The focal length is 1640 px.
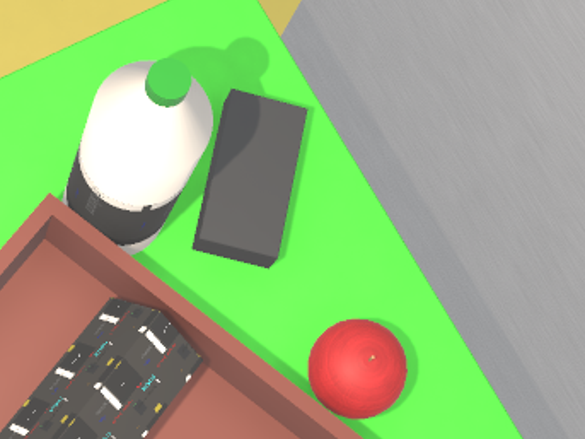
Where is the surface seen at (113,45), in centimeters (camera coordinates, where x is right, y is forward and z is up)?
(-15.8, 144.5, 15.3)

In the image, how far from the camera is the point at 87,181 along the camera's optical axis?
1254mm

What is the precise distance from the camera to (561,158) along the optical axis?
4.715 feet

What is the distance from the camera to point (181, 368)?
4.298 ft

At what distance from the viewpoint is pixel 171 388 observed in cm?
130.6

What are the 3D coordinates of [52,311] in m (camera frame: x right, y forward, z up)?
(-0.199, 1.364, -0.076)

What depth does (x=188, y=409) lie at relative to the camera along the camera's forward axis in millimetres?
1367

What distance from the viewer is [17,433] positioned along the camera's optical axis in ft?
4.20

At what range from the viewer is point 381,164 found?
5.853 ft

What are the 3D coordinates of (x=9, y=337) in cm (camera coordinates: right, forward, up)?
(-23.2, 135.1, -9.6)

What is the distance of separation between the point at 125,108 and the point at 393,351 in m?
0.34

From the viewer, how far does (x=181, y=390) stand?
4.497ft

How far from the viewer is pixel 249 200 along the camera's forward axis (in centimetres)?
139.3
